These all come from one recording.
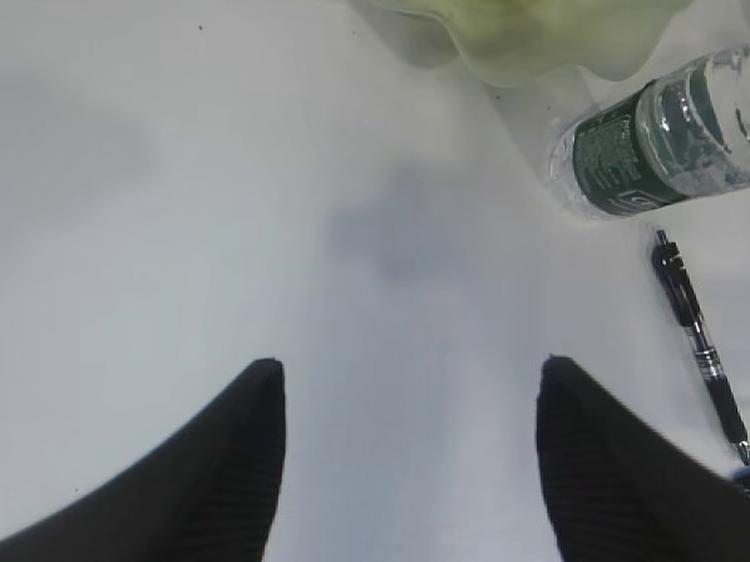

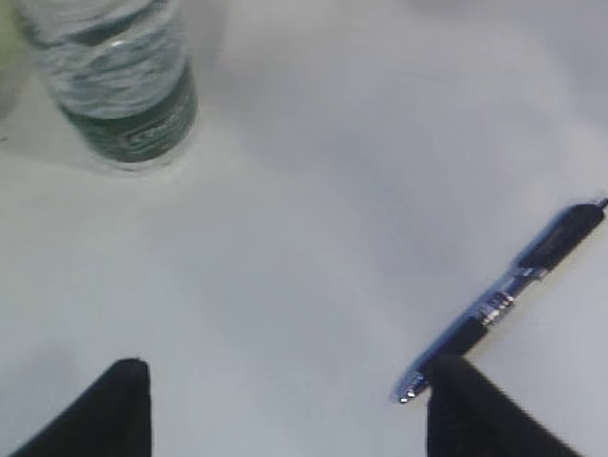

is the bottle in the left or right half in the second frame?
left
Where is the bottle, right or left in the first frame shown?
right
